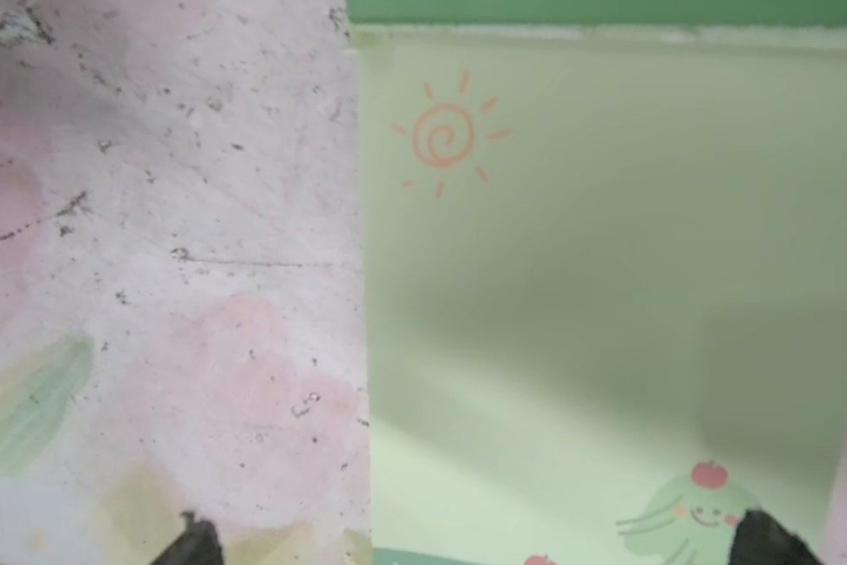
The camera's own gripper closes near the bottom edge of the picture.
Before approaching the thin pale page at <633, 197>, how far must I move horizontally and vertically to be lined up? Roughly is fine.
right: 3 cm, up: 5 cm
